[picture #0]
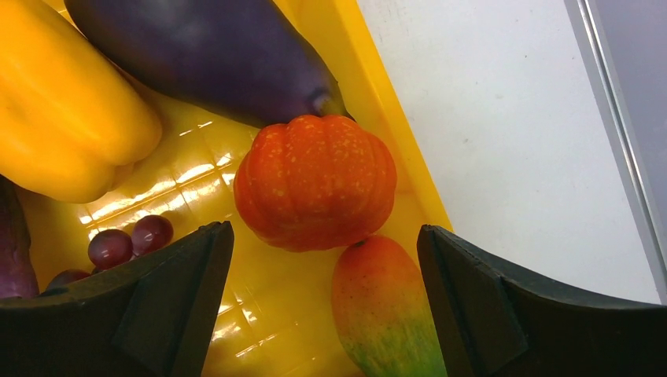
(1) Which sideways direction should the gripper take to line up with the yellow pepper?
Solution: left
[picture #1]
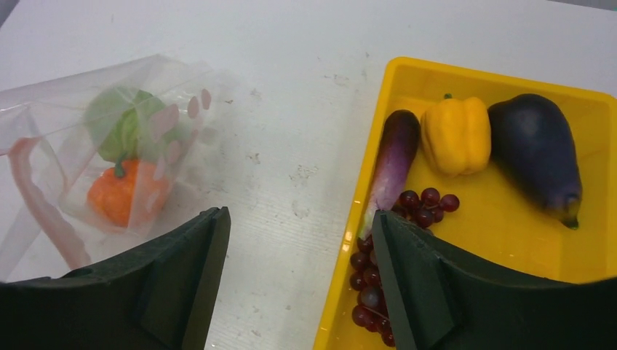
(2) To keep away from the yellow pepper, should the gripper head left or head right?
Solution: left
